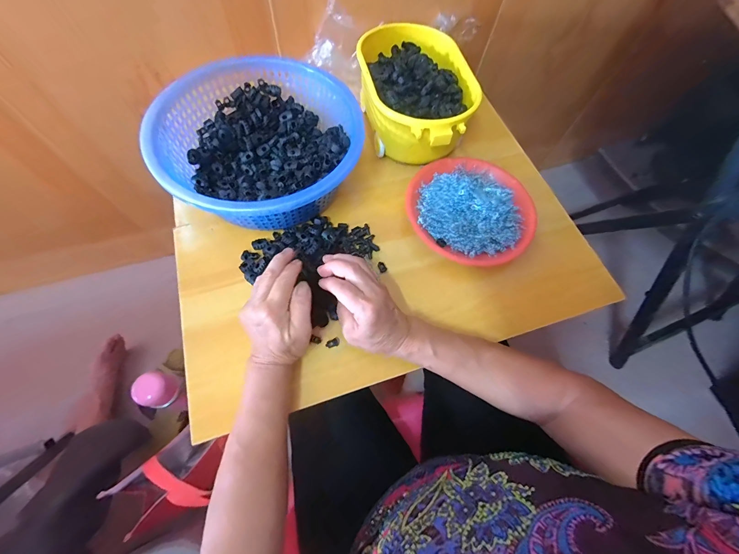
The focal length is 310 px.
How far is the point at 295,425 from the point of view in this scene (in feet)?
1.487

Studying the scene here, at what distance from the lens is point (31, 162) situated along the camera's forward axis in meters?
0.601

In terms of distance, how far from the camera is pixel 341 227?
46.2cm

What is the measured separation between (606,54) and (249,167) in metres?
1.251

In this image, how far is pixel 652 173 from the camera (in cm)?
119.6

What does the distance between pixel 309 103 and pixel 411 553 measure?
56.4 cm

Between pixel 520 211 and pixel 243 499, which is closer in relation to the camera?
pixel 243 499

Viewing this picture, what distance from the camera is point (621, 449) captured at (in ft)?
0.866

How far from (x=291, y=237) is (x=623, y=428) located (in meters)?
0.421

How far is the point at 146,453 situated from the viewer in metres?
0.698

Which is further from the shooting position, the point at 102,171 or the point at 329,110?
the point at 102,171

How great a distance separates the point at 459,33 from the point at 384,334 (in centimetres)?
65.6

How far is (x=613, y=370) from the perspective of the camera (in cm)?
87.9

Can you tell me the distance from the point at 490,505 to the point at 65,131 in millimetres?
864

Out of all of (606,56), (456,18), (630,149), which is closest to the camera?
(456,18)

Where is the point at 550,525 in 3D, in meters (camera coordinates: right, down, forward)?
(0.121, 0.166, 0.209)

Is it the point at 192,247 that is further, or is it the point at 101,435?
the point at 101,435

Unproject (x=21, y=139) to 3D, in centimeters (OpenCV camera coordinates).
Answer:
(-62.8, -24.9, 56.3)

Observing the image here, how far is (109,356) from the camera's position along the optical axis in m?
0.765

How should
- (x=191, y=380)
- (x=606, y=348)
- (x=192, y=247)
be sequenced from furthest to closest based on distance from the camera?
(x=606, y=348), (x=192, y=247), (x=191, y=380)

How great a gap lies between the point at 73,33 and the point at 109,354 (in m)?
0.661

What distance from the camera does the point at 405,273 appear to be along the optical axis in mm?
447

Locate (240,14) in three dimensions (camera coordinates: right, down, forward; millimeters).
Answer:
(-209, -427, 507)
